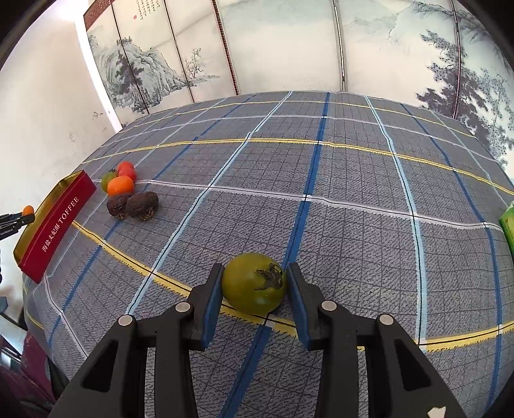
closer to viewer the tabletop @ (353, 199) vs the green tomato @ (254, 283) ... the green tomato
the green tomato @ (254, 283) width (real) ... 3.5 centimetres
